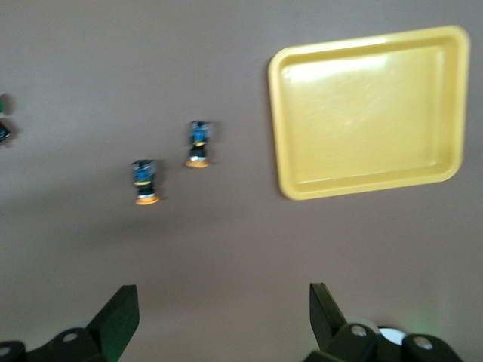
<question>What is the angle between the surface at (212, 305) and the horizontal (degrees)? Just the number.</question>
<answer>0</answer>
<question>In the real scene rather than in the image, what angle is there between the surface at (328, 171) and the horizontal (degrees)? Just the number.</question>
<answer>1</answer>
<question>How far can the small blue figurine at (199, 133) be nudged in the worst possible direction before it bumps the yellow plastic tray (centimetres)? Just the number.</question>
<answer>11.0</answer>
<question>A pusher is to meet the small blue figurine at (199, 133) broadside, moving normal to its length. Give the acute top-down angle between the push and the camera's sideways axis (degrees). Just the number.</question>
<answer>6</answer>
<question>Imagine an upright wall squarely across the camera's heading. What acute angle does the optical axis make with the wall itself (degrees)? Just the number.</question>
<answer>15</answer>
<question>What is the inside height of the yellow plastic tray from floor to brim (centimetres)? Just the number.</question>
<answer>2.8</answer>
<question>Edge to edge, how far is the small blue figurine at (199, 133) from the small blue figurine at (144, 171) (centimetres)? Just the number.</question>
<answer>5.7</answer>
